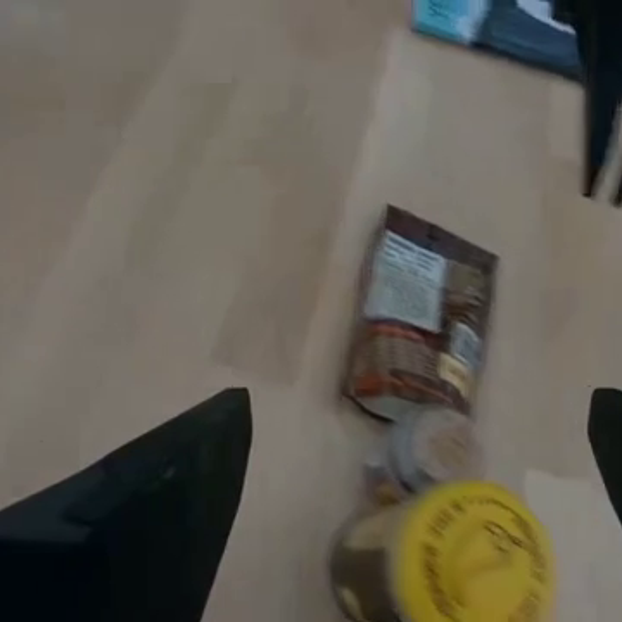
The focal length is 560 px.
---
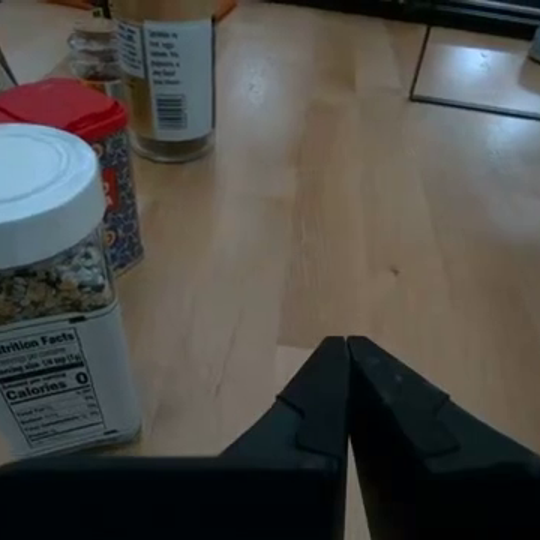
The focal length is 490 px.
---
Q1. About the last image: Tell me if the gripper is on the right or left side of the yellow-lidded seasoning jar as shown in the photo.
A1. right

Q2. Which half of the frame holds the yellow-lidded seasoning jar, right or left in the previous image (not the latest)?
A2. right

